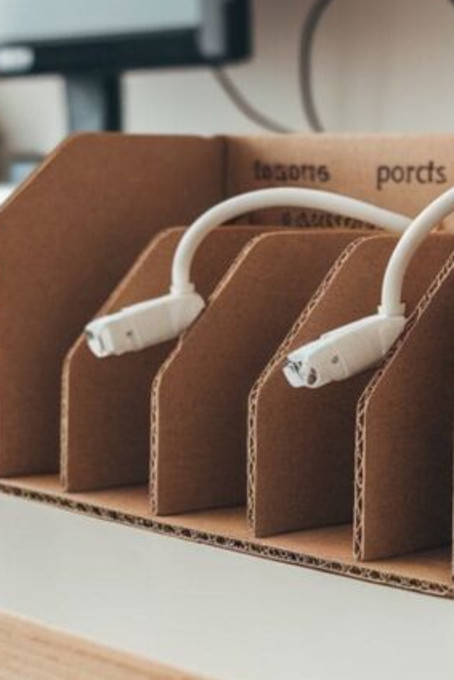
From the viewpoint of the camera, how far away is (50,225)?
723 mm

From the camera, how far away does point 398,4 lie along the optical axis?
1.49 meters

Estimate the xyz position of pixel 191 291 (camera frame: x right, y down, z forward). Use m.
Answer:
(-0.02, -0.02, 0.67)

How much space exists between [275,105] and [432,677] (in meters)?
1.22

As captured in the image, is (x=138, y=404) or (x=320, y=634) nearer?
(x=320, y=634)

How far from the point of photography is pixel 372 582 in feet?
1.82

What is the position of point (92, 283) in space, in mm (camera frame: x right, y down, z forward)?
(-65, -28, 746)

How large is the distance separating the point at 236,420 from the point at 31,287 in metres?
0.13

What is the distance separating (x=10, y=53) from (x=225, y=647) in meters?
1.19

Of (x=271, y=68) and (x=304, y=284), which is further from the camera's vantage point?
(x=271, y=68)

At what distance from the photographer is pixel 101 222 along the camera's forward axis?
748 mm

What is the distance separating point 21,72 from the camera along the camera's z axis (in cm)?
156

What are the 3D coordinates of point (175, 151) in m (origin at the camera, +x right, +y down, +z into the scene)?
(-0.03, -0.10, 0.78)

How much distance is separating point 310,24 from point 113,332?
38.6 inches

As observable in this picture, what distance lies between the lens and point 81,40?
1506 millimetres

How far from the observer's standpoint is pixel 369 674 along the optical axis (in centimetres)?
45

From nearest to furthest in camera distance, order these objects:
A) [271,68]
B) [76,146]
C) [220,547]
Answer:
[220,547], [76,146], [271,68]

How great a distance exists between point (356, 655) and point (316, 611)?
5 cm

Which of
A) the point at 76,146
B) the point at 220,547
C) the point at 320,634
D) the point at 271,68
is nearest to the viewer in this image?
the point at 320,634

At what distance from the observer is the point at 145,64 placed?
1.44 metres

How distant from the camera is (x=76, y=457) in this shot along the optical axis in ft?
2.26

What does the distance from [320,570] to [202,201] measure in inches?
11.0

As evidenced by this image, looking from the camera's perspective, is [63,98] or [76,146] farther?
[63,98]
